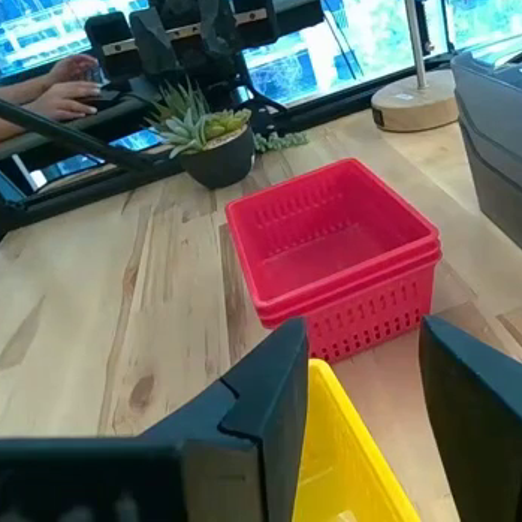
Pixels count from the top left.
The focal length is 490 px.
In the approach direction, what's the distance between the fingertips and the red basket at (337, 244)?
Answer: Roughly 29.6 cm ahead of the tips.
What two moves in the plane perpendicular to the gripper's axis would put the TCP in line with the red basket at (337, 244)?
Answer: You'd move 0.4 cm right and 8.2 cm down.
